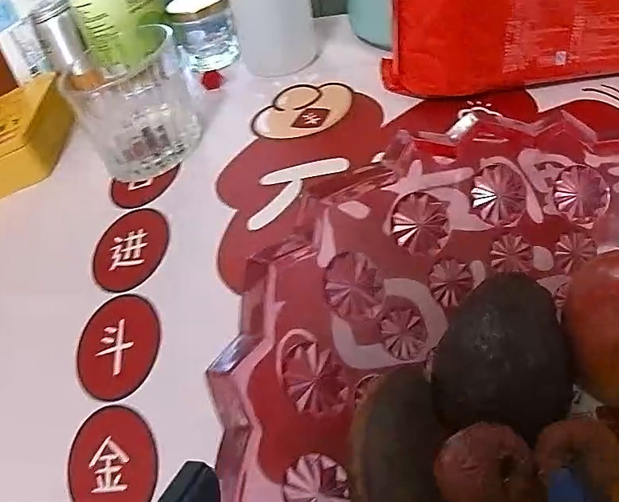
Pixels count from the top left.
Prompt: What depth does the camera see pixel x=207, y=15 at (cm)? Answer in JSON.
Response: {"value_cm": 36.9}

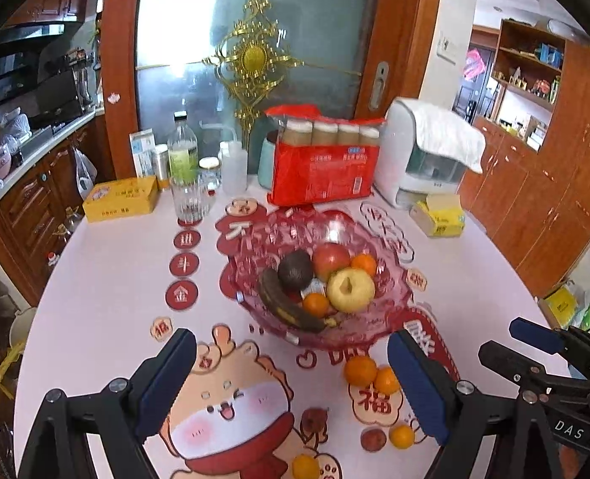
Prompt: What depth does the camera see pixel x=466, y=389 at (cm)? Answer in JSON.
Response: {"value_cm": 6.1}

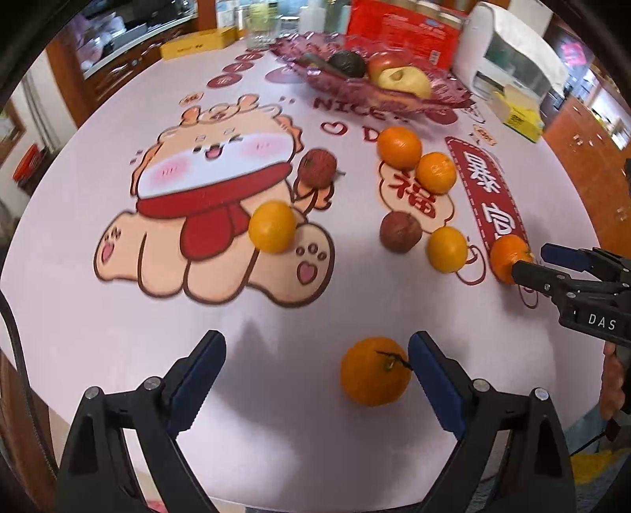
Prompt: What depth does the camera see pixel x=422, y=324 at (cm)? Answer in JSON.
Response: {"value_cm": 15.5}

